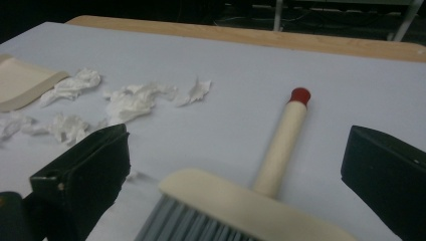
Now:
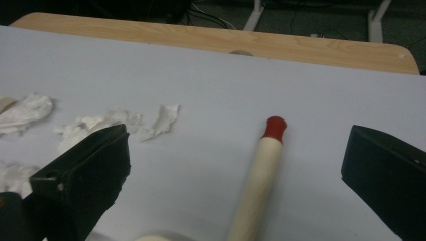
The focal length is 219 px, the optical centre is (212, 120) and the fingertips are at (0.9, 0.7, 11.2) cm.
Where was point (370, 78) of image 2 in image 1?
[389, 66]
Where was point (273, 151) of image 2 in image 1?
[298, 112]
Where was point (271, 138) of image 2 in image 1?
[297, 102]
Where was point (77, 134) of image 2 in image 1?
[122, 98]
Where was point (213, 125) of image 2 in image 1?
[242, 96]
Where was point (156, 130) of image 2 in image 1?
[191, 97]
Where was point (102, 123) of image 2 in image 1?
[146, 88]
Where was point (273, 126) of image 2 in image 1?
[298, 95]
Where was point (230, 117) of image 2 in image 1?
[258, 91]
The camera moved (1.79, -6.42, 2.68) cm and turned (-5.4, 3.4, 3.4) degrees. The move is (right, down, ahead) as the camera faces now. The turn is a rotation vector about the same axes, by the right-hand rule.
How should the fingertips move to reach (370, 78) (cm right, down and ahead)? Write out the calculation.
Same point in image 1: (389, 66)
Lens distortion: small
Corrected for the turn = (389, 66) rotated by (5.4, -3.4, -3.4) degrees = (369, 36)
Parallax in y = 36 - 78 = -42 px
Pixels from centre = 36 - 120 = -84 px
Depth = (focal length × move down - pixels from centre × move ahead) / parallax = (219 × (-6.42) - (-84) × 2.68) / (-42) = (-1405.98 - (-225.12)) / (-42) = -1180.86 / (-42) = 28.1 cm
Right of the camera = (x - centre x) × depth / focal length = (370 - 212) × 28.1 / 219 = 20.3 cm
Down from the camera = (y - centre y) × depth / focal length = (78 - 120) × 28.1 / 219 = -5.4 cm
From the fingertips = (right, down, depth) - fingertips = (20.3, -5.4, 28.1) - (0.9, 0.7, 11.2) = (19.4, -6.1, 16.9) cm
Between the fingers? no
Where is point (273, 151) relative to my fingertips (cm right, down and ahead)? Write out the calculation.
Same point in image 1: (298, 112)
Lens distortion: small
Corrected for the turn = (298, 112) rotated by (5.4, -3.4, -3.4) degrees = (283, 87)
Parallax in y = 87 - 151 = -64 px
Pixels from centre = 87 - 120 = -33 px
Depth = (focal length × move down - pixels from centre × move ahead) / parallax = (219 × (-6.42) - (-33) × 2.68) / (-64) = (-1405.98 - (-88.44)) / (-64) = -1317.54 / (-64) = 20.6 cm
Right of the camera = (x - centre x) × depth / focal length = (273 - 212) × 20.6 / 219 = 5.7 cm
Down from the camera = (y - centre y) × depth / focal length = (151 - 120) × 20.6 / 219 = 2.9 cm
From the fingertips = (right, down, depth) - fingertips = (5.7, 2.9, 20.6) - (0.9, 0.7, 11.2) = (4.8, 2.2, 9.4) cm
Between the fingers? no
